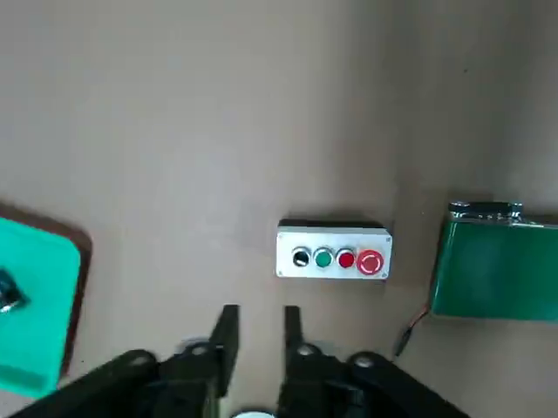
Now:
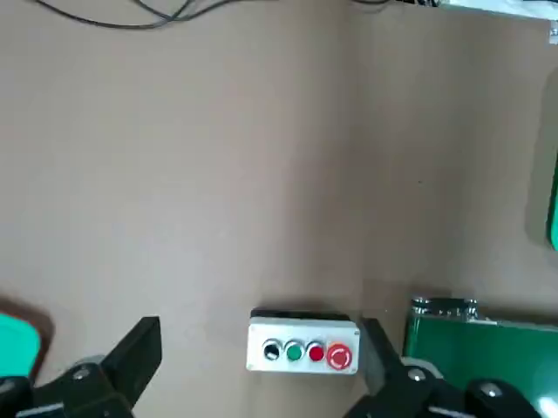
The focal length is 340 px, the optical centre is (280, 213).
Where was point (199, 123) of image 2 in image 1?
[208, 15]
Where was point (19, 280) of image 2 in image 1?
[52, 199]
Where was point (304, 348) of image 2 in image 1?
[334, 255]
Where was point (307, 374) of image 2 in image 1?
[337, 280]
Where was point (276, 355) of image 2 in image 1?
[305, 262]
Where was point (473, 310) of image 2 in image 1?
[517, 214]
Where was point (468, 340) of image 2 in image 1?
[510, 244]
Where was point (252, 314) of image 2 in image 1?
[279, 224]
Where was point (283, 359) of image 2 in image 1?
[312, 265]
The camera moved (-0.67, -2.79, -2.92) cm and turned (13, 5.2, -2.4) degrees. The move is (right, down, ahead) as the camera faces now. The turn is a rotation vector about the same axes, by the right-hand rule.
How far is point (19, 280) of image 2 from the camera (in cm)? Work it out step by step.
Same point in image 1: (52, 199)
Lens distortion: small
Without the rotation = (52, 199) rotated by (-13, -5.2, 2.4) degrees = (0, 268)
Shift in x = 0 − 19 = -19 px
Pixels from centre = 0 − 280 = -280 px
Depth = (focal length × move right − pixels from centre × move ahead) ÷ shift = (340 × (-0.67) − (-280) × (-2.92)) ÷ (-19) = (-227.8 − 817.6) ÷ (-19) = -1045.4 ÷ (-19) = 55.0 cm
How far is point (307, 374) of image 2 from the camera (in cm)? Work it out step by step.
Same point in image 1: (337, 280)
Lens distortion: small
Without the rotation = (337, 280) rotated by (-13, -5.2, 2.4) degrees = (304, 366)
Shift in y = 366 − 374 = -8 px, too small to triangulate
Depth ≈ 58.0 cm
